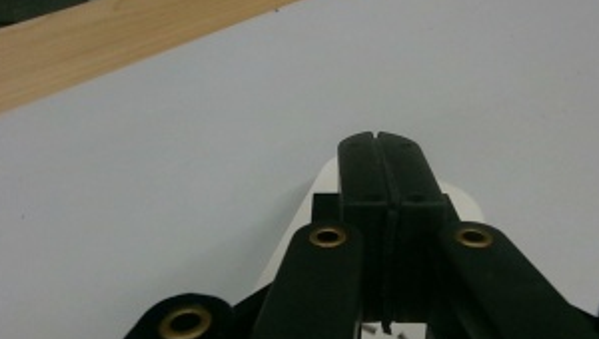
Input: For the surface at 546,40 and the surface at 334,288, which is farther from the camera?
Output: the surface at 546,40
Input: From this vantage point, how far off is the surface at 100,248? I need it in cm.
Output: ~18.9 cm
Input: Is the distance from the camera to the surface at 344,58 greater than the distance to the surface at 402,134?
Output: yes
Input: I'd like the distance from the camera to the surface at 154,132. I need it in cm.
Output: ~22.7 cm
